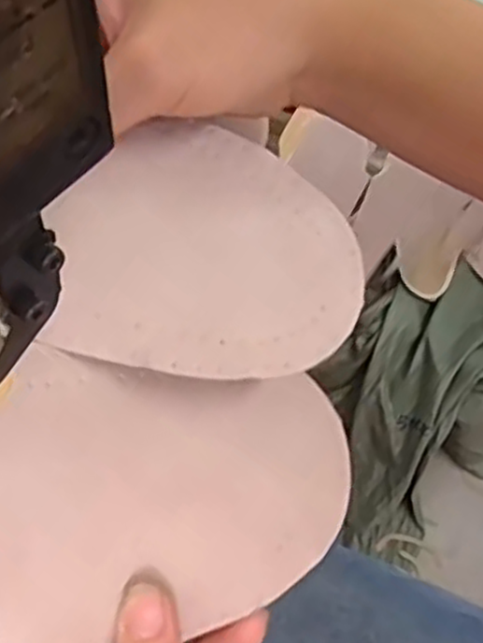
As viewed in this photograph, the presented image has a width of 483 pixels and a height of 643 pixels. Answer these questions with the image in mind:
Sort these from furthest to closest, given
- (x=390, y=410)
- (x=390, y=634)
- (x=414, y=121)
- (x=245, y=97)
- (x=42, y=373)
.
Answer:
(x=390, y=410) > (x=390, y=634) > (x=414, y=121) > (x=245, y=97) > (x=42, y=373)

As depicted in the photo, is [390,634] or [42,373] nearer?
[42,373]

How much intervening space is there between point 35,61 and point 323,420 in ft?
0.526

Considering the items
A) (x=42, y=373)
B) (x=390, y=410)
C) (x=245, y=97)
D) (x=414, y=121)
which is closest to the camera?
(x=42, y=373)

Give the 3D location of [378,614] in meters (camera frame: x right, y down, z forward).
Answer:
(0.086, 0.184, 0.468)

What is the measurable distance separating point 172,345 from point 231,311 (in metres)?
0.021

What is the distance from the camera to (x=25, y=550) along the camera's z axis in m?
0.190

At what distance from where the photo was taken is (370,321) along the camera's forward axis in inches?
41.35

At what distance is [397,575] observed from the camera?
1.682 feet

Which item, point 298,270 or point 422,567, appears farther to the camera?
point 422,567

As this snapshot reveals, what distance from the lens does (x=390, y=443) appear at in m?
1.039

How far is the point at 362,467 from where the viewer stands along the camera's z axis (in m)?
1.055

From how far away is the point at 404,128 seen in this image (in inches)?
10.20

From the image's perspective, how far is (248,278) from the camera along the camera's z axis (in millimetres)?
225

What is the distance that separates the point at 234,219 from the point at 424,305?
34.38 inches

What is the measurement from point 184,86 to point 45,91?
9.0 centimetres

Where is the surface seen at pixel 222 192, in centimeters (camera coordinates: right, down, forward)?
(-0.6, -4.0, 23.3)

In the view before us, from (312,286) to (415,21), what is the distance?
8.5 centimetres

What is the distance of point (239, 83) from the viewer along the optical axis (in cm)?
21.9

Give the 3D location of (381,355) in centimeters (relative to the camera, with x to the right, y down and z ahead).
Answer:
(19.2, 4.8, 104.1)

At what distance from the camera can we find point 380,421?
1.042 meters

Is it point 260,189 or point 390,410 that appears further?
point 390,410

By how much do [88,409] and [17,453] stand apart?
0.079 ft
